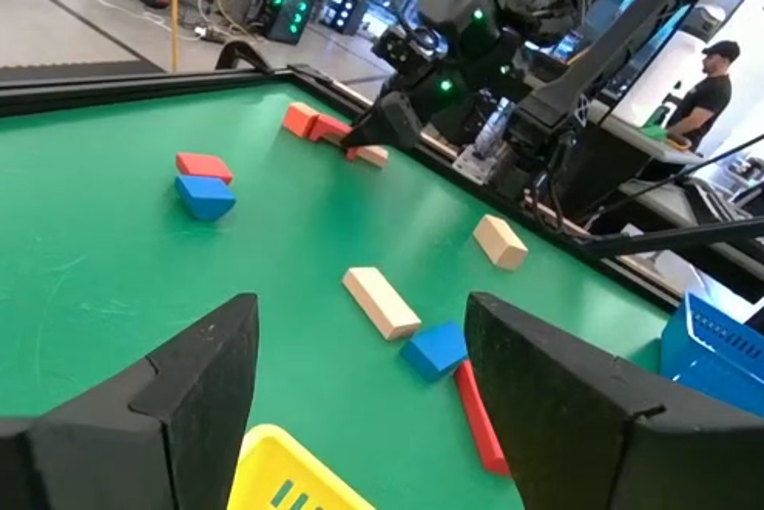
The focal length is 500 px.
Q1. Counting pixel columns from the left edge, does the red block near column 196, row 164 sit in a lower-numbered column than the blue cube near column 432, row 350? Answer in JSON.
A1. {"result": "yes"}

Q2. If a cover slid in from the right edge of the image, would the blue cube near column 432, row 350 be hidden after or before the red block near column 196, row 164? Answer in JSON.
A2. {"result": "before"}

